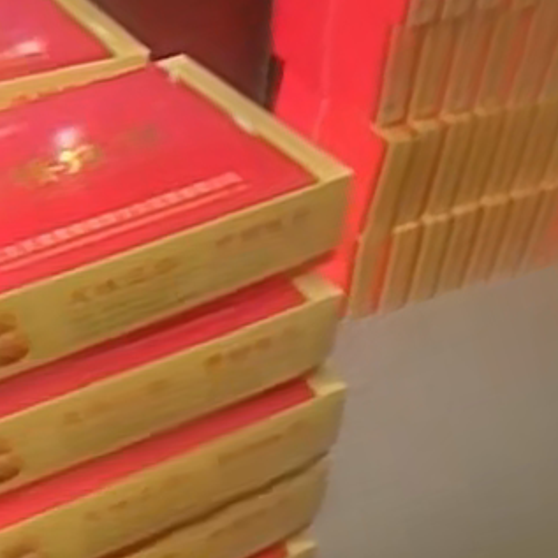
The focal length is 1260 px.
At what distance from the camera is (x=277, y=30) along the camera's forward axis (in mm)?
2422

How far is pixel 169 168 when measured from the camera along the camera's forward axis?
0.801m

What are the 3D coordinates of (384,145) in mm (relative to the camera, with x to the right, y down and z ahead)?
(176, -225, 2190)

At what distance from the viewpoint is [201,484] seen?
81.8cm

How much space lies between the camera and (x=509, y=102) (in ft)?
7.439

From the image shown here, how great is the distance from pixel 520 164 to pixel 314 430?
1.554m

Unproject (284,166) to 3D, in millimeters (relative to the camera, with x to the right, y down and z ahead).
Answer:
(3, -72, 827)

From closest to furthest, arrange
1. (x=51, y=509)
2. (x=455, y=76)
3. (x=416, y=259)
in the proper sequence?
(x=51, y=509) → (x=455, y=76) → (x=416, y=259)

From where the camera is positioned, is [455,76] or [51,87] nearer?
[51,87]

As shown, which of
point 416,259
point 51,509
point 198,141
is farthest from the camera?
point 416,259

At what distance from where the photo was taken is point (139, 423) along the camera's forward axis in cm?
76.8

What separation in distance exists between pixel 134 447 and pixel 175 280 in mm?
113

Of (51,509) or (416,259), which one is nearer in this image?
(51,509)

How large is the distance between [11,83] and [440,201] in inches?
59.70

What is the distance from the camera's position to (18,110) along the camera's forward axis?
868 millimetres

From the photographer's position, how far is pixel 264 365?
0.805m

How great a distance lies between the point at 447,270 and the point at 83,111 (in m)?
1.703

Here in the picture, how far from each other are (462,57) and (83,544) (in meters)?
1.519

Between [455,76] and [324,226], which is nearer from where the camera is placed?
[324,226]

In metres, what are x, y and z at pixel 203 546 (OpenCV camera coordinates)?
(-0.051, 0.182, 0.847)

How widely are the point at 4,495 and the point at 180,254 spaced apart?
17.6 centimetres

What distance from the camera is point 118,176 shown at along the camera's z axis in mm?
792

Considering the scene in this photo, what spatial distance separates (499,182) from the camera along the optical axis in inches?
92.15
